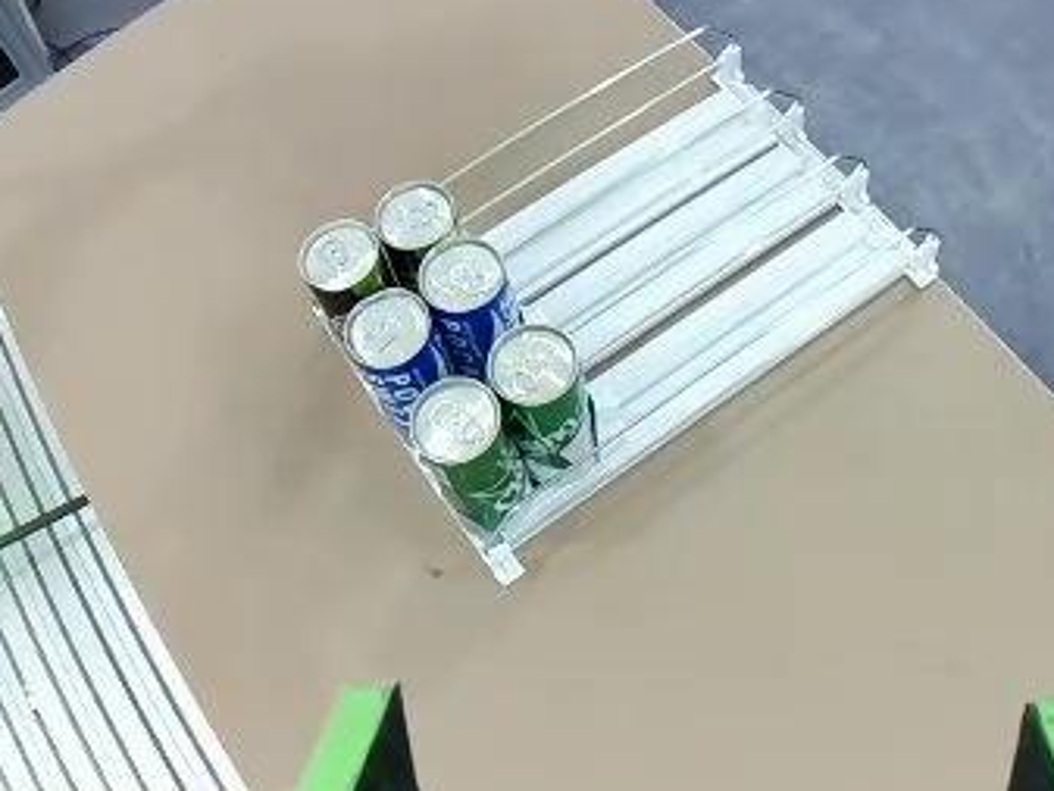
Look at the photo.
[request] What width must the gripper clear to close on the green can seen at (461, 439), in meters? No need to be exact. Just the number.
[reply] 0.04
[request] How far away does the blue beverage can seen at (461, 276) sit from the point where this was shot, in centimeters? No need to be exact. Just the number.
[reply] 65
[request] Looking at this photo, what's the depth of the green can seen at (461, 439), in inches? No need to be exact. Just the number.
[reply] 24
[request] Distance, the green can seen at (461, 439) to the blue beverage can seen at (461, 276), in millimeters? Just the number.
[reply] 103
